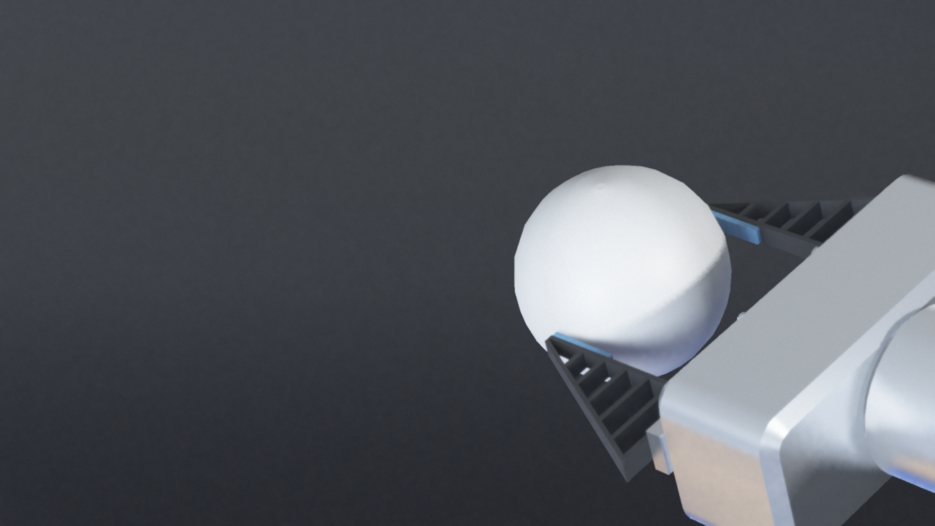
**Question:** quick check: the ball at (624, 267) or the spot at pixel (889, 96) closer to cam?
(A) the spot at pixel (889, 96)
(B) the ball at (624, 267)
**Answer:** (B) the ball at (624, 267)

**Question:** How far away does the spot at pixel (470, 104) sit from the point where this was shot?
(A) 84 centimeters
(B) 194 centimeters
(C) 127 centimeters
(D) 55 centimeters
**Answer:** (C) 127 centimeters

**Question:** Could you check which is nearer to the camera, the spot at pixel (138, 278) or the spot at pixel (920, 310)?
(A) the spot at pixel (920, 310)
(B) the spot at pixel (138, 278)
**Answer:** (A) the spot at pixel (920, 310)

**Question:** which one is more distant the spot at pixel (522, 109) or the spot at pixel (776, 468)
(A) the spot at pixel (522, 109)
(B) the spot at pixel (776, 468)
**Answer:** (A) the spot at pixel (522, 109)

**Question:** If you measured straight from the ball at (624, 267) to the spot at pixel (889, 96) with a ruler, what would you get?
(A) 21 centimeters
(B) 92 centimeters
(C) 194 centimeters
(D) 44 centimeters
**Answer:** (D) 44 centimeters

**Question:** Could you estimate how far the spot at pixel (885, 318) is from the camera?
(A) 49 centimeters
(B) 80 centimeters
**Answer:** (B) 80 centimeters

**Question:** How far is the spot at pixel (920, 310) to the spot at pixel (522, 109)?
(A) 72 centimeters
(B) 49 centimeters
**Answer:** (B) 49 centimeters

